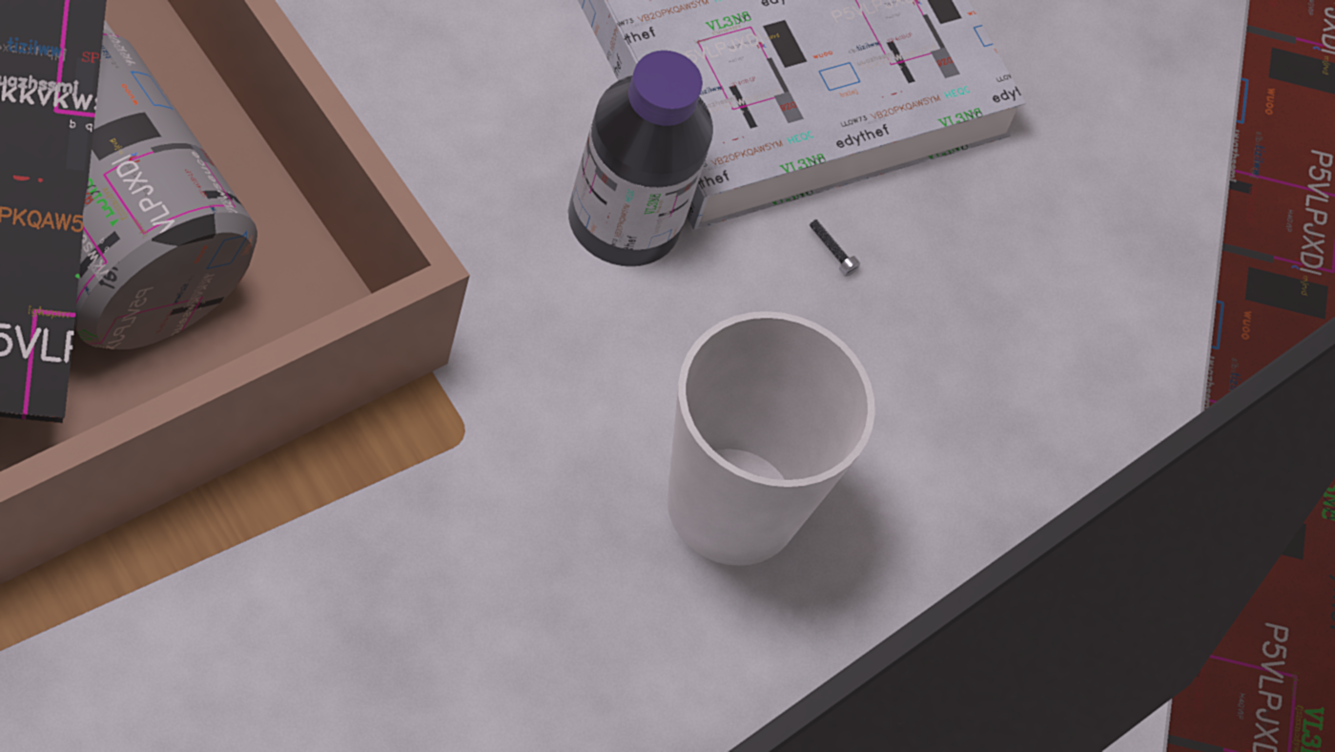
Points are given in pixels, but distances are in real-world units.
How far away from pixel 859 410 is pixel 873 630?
0.351ft

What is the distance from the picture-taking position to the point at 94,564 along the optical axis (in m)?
1.536

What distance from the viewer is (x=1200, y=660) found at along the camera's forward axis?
4.706ft

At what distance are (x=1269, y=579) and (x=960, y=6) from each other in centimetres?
92.1

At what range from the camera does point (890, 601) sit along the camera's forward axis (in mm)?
1594

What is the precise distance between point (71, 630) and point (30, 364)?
0.111 meters

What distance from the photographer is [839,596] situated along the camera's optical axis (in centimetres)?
159.1

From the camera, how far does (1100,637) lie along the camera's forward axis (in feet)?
4.077

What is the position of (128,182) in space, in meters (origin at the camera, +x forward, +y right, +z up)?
(1.526, -0.223, 0.080)

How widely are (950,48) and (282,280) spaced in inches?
13.10

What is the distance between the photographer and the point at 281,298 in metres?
1.612

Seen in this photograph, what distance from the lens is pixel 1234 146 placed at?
272.6cm

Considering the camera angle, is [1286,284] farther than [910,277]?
Yes

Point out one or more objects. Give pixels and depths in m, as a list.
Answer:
- bottle (642,162): 1.587 m
- bolt (835,249): 1.672 m

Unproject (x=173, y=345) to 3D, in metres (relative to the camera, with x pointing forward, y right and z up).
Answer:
(1.591, -0.213, 0.013)

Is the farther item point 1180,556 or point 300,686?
point 300,686

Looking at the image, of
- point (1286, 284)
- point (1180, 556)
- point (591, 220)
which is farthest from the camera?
point (1286, 284)

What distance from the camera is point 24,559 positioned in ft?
4.982
